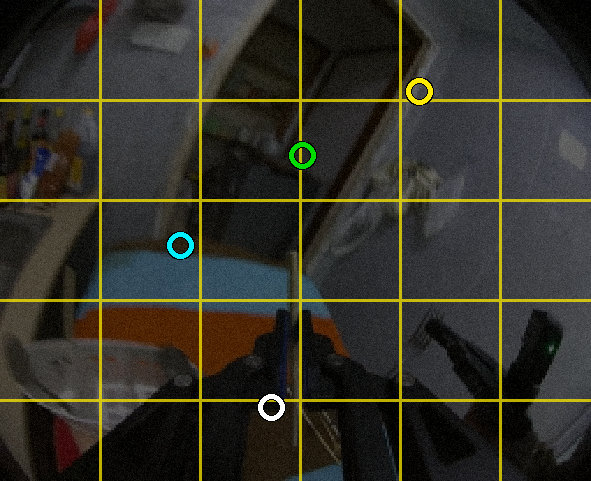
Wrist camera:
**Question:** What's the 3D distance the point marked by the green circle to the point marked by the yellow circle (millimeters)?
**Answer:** 1075

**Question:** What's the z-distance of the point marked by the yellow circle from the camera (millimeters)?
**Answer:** 723

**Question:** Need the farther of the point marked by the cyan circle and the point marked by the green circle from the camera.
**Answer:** point marked by the green circle

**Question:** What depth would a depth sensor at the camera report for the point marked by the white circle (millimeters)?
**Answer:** 63

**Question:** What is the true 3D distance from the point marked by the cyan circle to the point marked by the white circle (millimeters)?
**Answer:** 511

